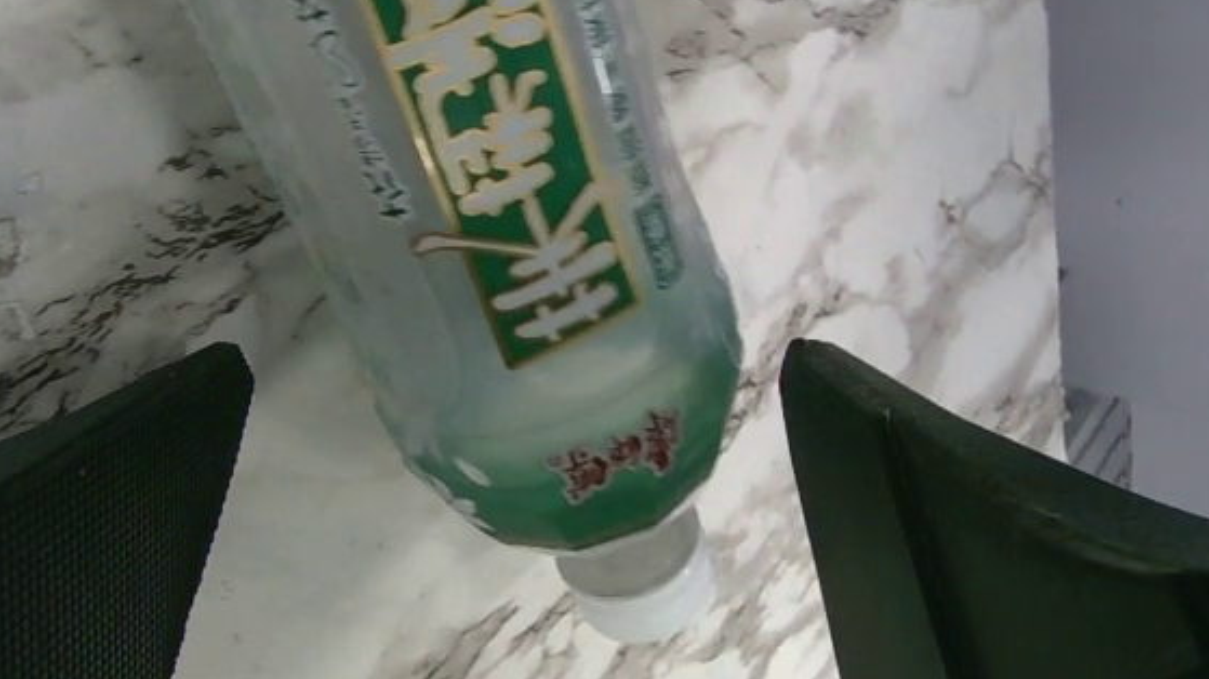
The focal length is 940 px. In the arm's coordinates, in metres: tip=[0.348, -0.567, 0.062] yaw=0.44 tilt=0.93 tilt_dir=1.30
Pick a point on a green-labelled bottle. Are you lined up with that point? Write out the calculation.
Green-labelled bottle: pixel (498, 81)
Spot straight below the gripper: (512, 359)
Error right in the image ≈ -0.016 m
Error up in the image ≈ 0.045 m
Image right, in the arm's axes = (cos(yaw), sin(yaw)) = (cos(0.44), sin(0.44)) = (0.905, 0.426)
Image up, in the arm's axes = (-sin(yaw), cos(yaw)) = (-0.426, 0.905)
Move = error right · image right + error up · image up = -0.016 · (0.905, 0.426) + 0.045 · (-0.426, 0.905) = (-0.034, 0.034) m
Goal = tip + move = (0.348, -0.567) + (-0.034, 0.034) = (0.314, -0.533) m
Distance to move = √((-0.034)² + 0.034²) = 0.048 m
Lined up (within 0.02 m)? 0.048 ≥ 0.02, so no
